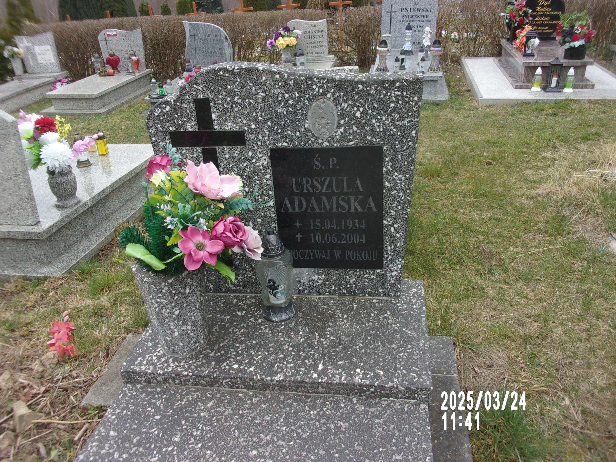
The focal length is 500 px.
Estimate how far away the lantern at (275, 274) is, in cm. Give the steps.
Opposite edges: (270, 227), (278, 322)
Physical size: about 31.8 cm
Apparent size = sqrt((278 - 270)^2 + (322 - 227)^2) = 95 px
Depth = focal length * physical size / apparent size = 500 * 31.8 / 95 = 167.4 cm
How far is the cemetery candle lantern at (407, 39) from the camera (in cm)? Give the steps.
Opposite edges: (410, 23), (404, 55)
Physical size: about 39.5 cm
Apparent size = sqrt((410 - 404)^2 + (55 - 23)^2) = 33 px
Depth = focal length * physical size / apparent size = 500 * 39.5 / 33 = 598.5 cm
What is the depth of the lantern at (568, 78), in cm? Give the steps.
Opposite edges: (572, 67), (567, 92)
Physical size: about 27.4 cm
Apparent size = sqrt((572 - 567)^2 + (92 - 67)^2) = 25 px
Depth = focal length * physical size / apparent size = 500 * 27.4 / 25 = 548.0 cm
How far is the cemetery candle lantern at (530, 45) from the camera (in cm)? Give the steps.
Opposite edges: (533, 30), (528, 56)
Physical size: about 30.7 cm
Apparent size = sqrt((533 - 528)^2 + (56 - 30)^2) = 26 px
Depth = focal length * physical size / apparent size = 500 * 30.7 / 26 = 590.4 cm
